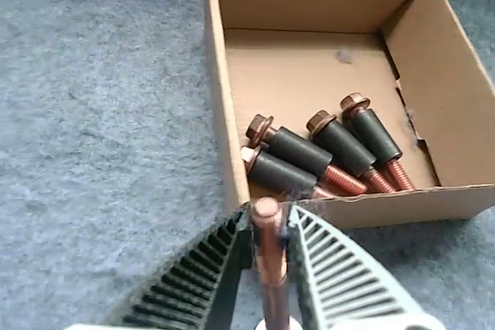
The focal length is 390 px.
[request] How far should the jaws open to grab the matte black cylindrical sleeve located at (288, 147) (centimetres)?
[reply] 1.5 cm.
[request] Looking at this picture, how long is the matte black cylindrical sleeve located at (288, 147)?
[a] 3.4 cm
[b] 7.0 cm
[c] 1.6 cm
[reply] a
[request] Quick one: depth of the cardboard box located at (300, 36)?
[a] 16.9 cm
[b] 27.8 cm
[reply] b
